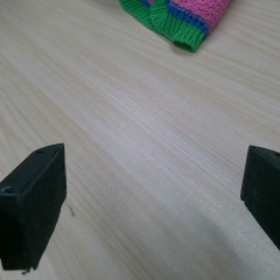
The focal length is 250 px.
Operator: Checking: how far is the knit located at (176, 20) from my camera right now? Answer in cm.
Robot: That's 20.5 centimeters.
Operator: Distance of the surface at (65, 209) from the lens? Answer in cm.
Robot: It's 13.5 centimeters away.
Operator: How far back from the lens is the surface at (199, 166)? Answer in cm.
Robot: 14.3 centimeters.
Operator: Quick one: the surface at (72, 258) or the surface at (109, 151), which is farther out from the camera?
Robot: The surface at (109, 151) is deeper.
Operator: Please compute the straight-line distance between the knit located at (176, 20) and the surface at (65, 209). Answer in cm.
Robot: That's roughly 16.6 centimeters.
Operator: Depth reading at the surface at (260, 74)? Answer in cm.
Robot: Maybe 18.1 centimeters.
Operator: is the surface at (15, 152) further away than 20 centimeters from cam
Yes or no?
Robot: No.
